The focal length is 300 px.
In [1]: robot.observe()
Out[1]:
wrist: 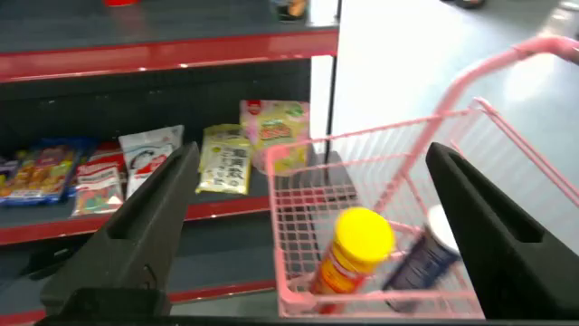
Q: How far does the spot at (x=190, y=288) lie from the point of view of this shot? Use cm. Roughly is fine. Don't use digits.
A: ninety-eight centimetres
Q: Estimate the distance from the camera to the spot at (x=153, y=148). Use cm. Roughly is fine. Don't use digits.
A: eighty-two centimetres
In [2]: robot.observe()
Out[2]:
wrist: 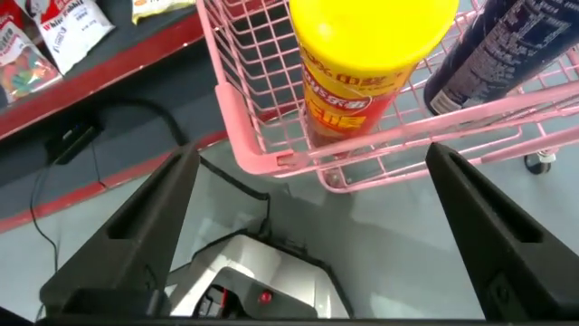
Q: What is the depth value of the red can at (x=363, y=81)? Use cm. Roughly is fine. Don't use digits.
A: thirteen centimetres
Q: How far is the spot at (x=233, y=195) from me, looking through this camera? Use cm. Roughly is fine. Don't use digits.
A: ninety-three centimetres
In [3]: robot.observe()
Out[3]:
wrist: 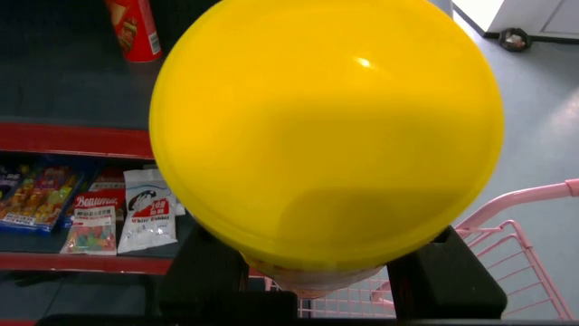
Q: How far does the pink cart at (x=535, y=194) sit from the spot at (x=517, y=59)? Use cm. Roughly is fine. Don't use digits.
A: two hundred eighty-nine centimetres
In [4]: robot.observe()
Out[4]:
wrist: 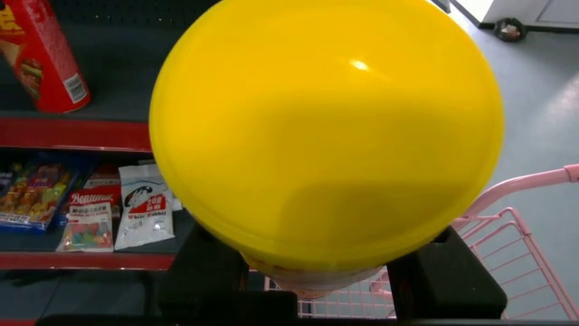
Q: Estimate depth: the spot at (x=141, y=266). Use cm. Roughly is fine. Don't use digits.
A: seventy-two centimetres
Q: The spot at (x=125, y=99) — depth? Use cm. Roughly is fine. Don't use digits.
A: forty-two centimetres
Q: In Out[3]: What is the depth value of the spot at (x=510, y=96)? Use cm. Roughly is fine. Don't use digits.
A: two hundred twenty-nine centimetres
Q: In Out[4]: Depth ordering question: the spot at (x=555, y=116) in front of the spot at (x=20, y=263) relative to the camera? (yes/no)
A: no
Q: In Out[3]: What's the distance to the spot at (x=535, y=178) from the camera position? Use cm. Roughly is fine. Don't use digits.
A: one hundred seventy-five centimetres
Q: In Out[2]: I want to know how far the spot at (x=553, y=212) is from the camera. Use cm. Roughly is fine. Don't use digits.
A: seventy-seven centimetres
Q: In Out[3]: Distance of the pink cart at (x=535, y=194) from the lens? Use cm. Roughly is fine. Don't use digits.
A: fifty centimetres
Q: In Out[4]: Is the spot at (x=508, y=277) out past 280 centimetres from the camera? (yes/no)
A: no
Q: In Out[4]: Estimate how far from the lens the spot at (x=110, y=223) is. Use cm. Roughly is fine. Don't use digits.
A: seventy-two centimetres
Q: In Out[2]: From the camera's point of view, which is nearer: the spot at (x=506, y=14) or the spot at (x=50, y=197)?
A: the spot at (x=506, y=14)
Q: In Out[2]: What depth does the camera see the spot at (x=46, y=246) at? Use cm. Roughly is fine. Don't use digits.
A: one hundred sixteen centimetres
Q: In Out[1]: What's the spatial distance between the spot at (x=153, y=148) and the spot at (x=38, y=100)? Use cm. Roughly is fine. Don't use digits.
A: thirty-four centimetres
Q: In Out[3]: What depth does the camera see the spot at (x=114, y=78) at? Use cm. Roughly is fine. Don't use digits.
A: forty-eight centimetres
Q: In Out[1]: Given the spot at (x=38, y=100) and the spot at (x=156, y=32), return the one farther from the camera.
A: the spot at (x=38, y=100)
